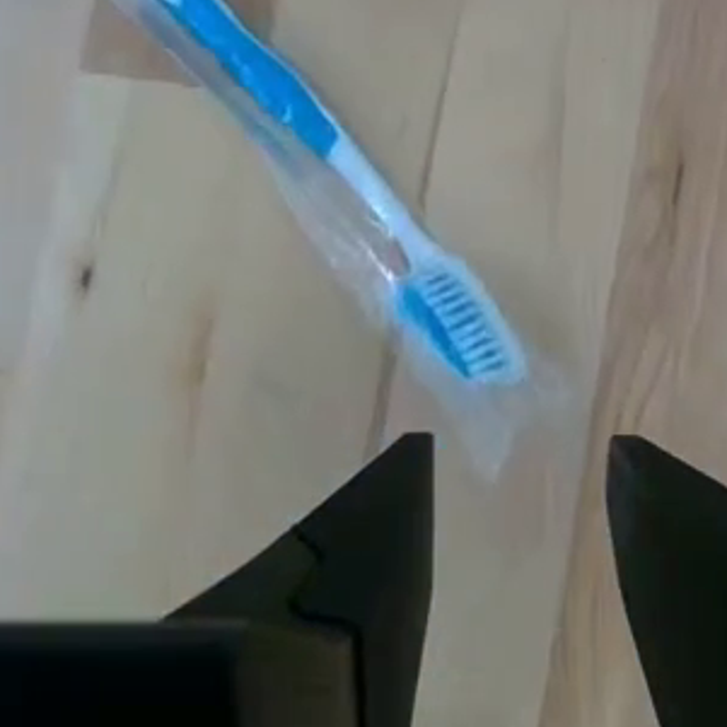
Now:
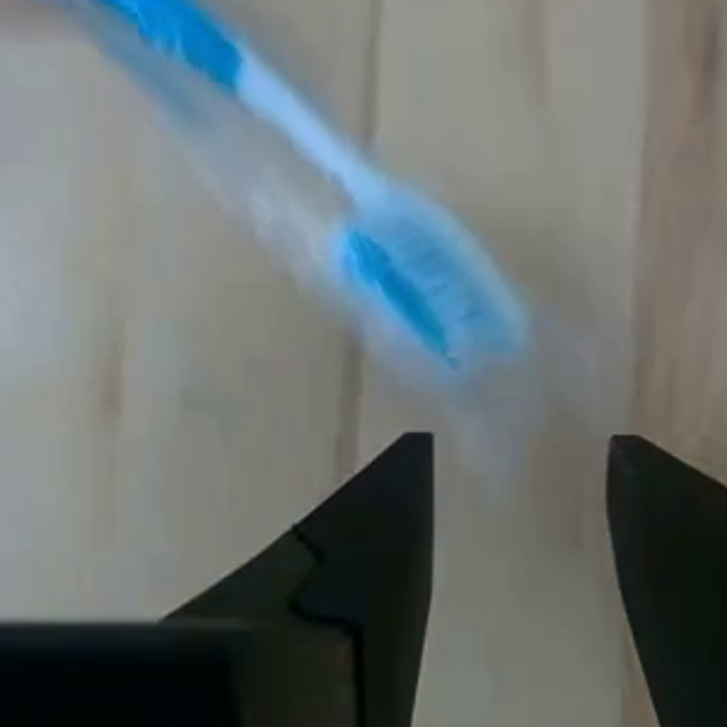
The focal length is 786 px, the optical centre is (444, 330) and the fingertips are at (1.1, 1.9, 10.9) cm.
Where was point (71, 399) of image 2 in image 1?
[162, 372]
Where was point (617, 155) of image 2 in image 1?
[601, 245]
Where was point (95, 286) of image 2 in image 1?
[193, 285]
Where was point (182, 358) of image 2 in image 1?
[256, 350]
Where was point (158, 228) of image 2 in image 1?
[252, 250]
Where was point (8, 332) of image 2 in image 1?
[117, 312]
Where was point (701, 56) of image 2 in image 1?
[669, 181]
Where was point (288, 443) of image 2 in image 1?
[331, 422]
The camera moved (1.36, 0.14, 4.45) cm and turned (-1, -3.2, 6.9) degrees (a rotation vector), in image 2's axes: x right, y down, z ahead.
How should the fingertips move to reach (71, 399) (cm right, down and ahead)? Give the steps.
Match in image 1: (162, 372)
Lens distortion: small
With the camera's turn undone = (162, 372) rotated by (1, 3.2, -6.9) degrees = (217, 388)
Disparity in x = 217 - 71 = 146 px
Pixels from centre = 217 - 444 = -227 px
Depth = (focal length * move right - pixels from centre * move ahead) / disparity = (786 * 1.36 - (-227) * 4.45) / 146 = (1068.96 - (-1010.15)) / 146 = 2079.11 / 146 = 14.2 cm
Right of the camera = (x - centre x) * depth / focal length = (71 - 444) * 14.2 / 786 = -6.7 cm
Down from the camera = (y - centre y) * depth / focal length = (399 - 330) * 14.2 / 786 = 1.2 cm
Offset = (right, down, depth) - fingertips = (-6.7, 1.2, 14.2) - (1.1, 1.9, 10.9) = (-7.8, -0.7, 3.3) cm
Between the fingers? no
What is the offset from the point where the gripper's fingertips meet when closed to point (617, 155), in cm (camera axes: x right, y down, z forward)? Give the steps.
Match in image 1: (601, 245)
Lens distortion: small
With the camera's turn undone = (601, 245) rotated by (1, 3.2, -6.9) degrees = (635, 209)
Disparity in y = 209 - 155 = 54 px
Pixels from centre = 209 - 330 = -121 px
Depth = (focal length * move down - pixels from centre * move ahead) / disparity = (786 * 0.14 - (-121) * 4.45) / 54 = (110.04 - (-538.45)) / 54 = 648.49 / 54 = 12.0 cm
Right of the camera = (x - centre x) * depth / focal length = (617 - 444) * 12.0 / 786 = 2.6 cm
Down from the camera = (y - centre y) * depth / focal length = (155 - 330) * 12.0 / 786 = -2.7 cm
Offset = (right, down, depth) - fingertips = (2.6, -2.7, 12.0) - (1.1, 1.9, 10.9) = (1.5, -4.6, 1.1) cm
Between the fingers? no
